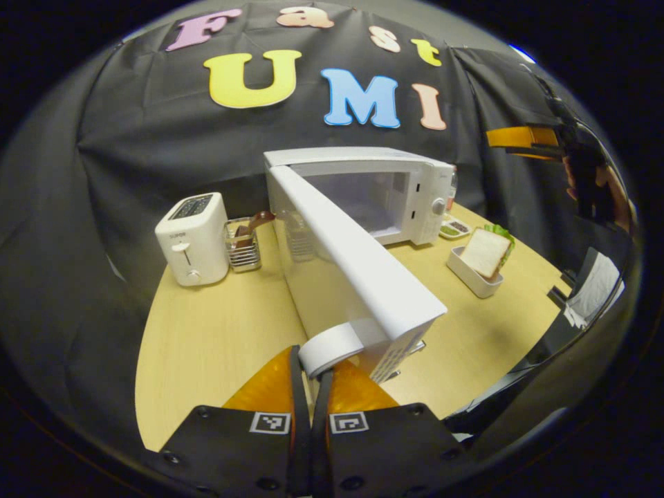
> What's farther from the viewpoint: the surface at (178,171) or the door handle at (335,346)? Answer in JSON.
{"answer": "surface at (178,171)"}
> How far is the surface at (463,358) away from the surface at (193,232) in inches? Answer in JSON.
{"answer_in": 23.2}
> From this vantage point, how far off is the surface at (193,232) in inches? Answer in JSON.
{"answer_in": 15.0}
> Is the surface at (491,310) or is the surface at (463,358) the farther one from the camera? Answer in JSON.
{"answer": "surface at (491,310)"}
